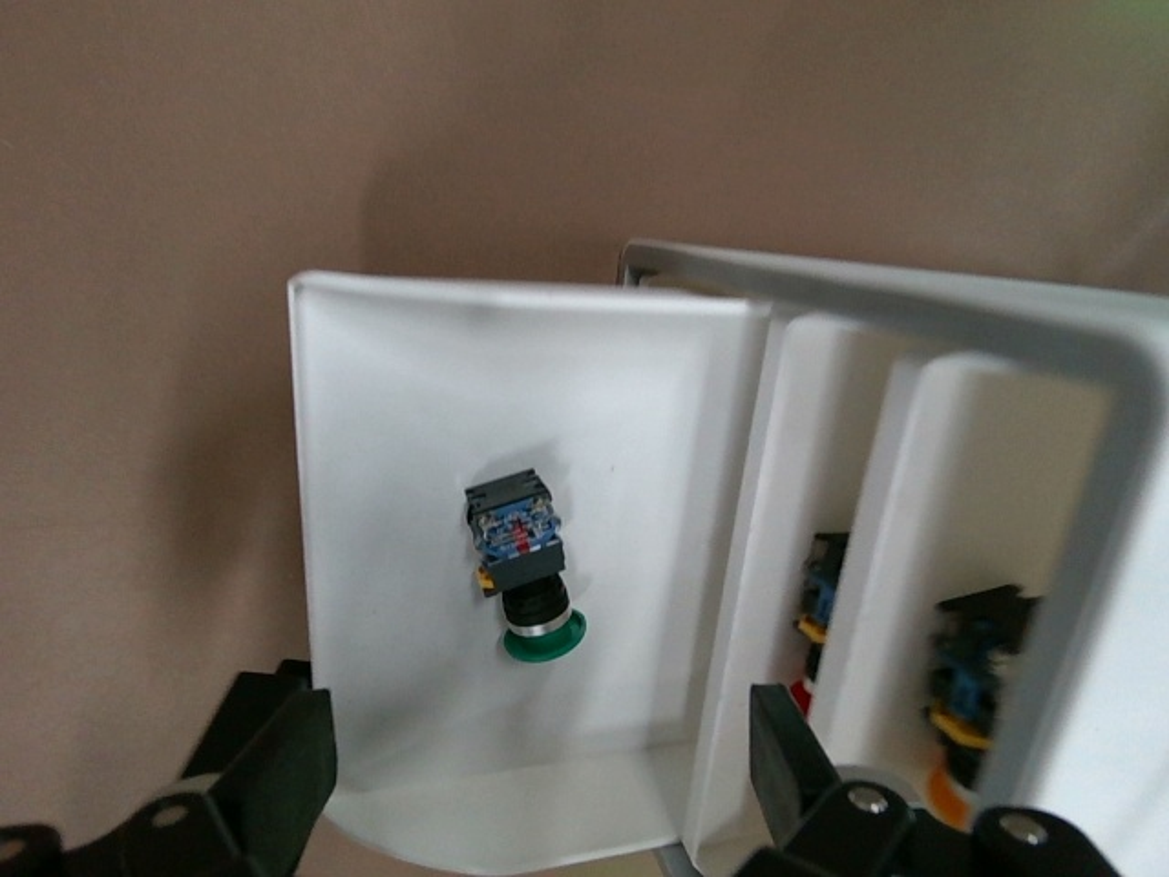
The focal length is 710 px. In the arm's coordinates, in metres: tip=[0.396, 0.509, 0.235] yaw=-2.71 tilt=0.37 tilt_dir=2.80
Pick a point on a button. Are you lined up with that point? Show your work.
Button: pixel (525, 569)
Going straight down, the gripper lands at: (459, 445)
Offset right in the image ≈ 0.021 m
Offset up in the image ≈ -0.048 m
Image right, in the arm's axes = (cos(yaw), sin(yaw)) = (cos(-2.71), sin(-2.71)) = (-0.908, -0.418)
Image up, in the arm's axes = (-sin(yaw), cos(yaw)) = (0.418, -0.908)
Move = offset right × image right + offset up × image up = 0.021 × (-0.908, -0.418) + (-0.048) × (0.418, -0.908) = (-0.039, 0.035) m
Goal = tip + move = (0.396, 0.509) + (-0.039, 0.035) = (0.357, 0.544) m
Length of the move = √((-0.039)² + 0.035²) = 0.052 m
Lined up (within 0.02 m)? 0.052 ≥ 0.02, so no
